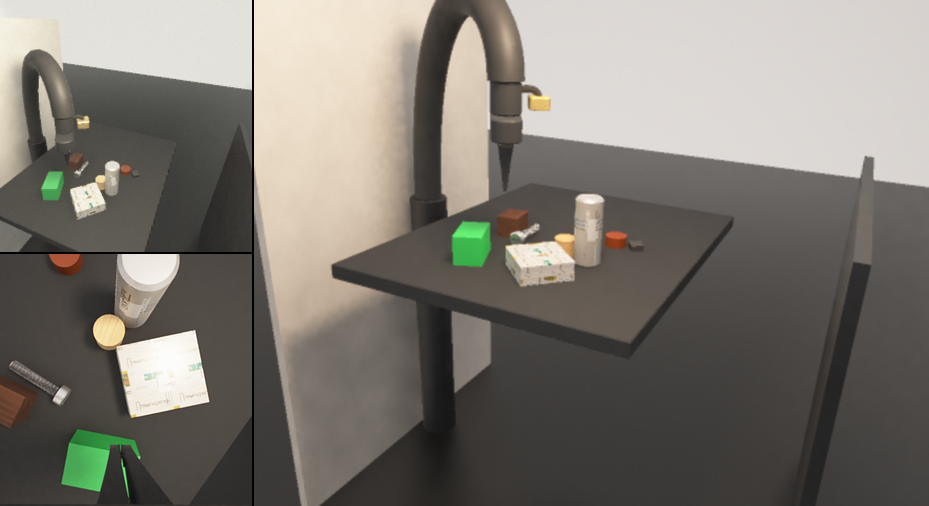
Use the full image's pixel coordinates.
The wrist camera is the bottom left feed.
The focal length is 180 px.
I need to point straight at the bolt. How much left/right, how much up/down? Approximately 10.7 centimetres left and 4.9 centimetres up.
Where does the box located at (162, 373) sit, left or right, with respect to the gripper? The box located at (162, 373)? right.
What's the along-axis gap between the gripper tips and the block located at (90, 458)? 8.4 centimetres or so.
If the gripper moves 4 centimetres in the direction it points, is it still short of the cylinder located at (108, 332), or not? Yes.
